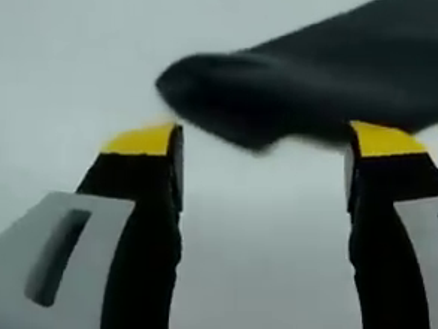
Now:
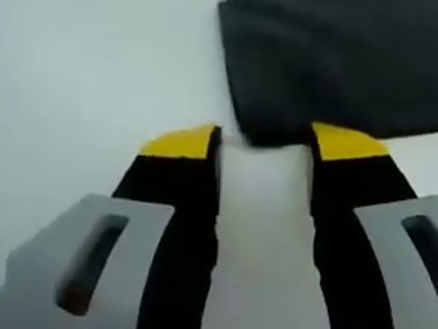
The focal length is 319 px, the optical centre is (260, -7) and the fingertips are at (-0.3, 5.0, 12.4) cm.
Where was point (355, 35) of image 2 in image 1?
[276, 74]
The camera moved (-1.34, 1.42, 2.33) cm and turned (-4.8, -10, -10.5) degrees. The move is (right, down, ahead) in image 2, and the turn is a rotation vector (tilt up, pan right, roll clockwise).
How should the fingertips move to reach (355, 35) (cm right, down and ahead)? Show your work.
Match in image 1: (276, 74)
Lens distortion: too large to triangulate
Depth: about 15.9 cm
Right of the camera: about 4.9 cm
Down from the camera: about 2.2 cm
From the fingertips = (right, down, depth) - fingertips = (4.9, 2.2, 15.9) - (-0.3, 5.0, 12.4) = (5.2, -2.8, 3.5) cm
Between the fingers? no
